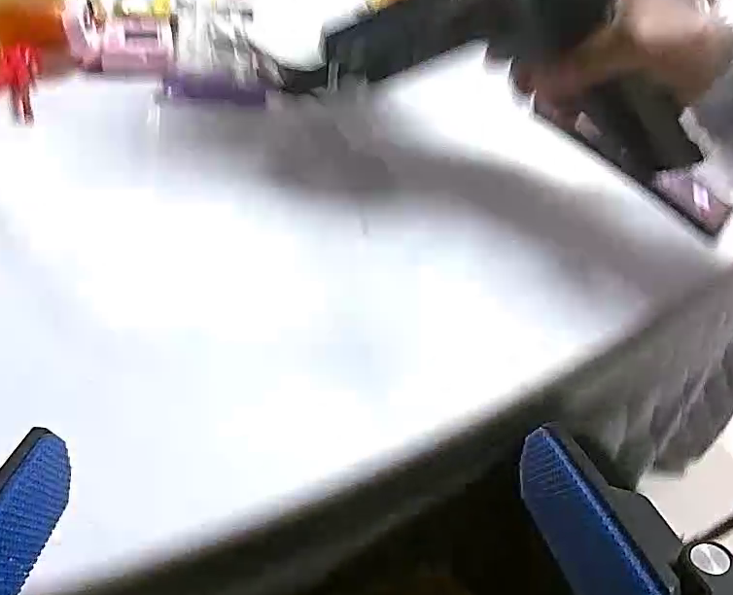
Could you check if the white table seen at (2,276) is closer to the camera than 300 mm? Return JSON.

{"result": true}

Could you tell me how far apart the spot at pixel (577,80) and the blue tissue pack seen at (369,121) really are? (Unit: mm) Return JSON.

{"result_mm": null}

